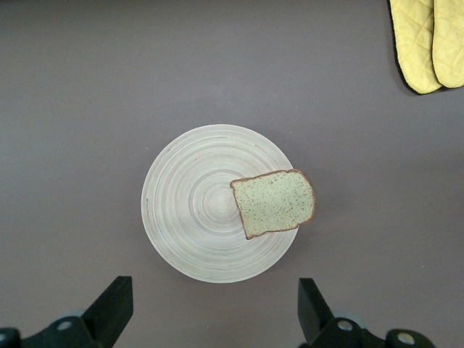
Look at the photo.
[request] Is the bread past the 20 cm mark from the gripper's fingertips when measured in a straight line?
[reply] Yes.
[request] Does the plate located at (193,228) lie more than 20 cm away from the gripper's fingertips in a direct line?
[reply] Yes.
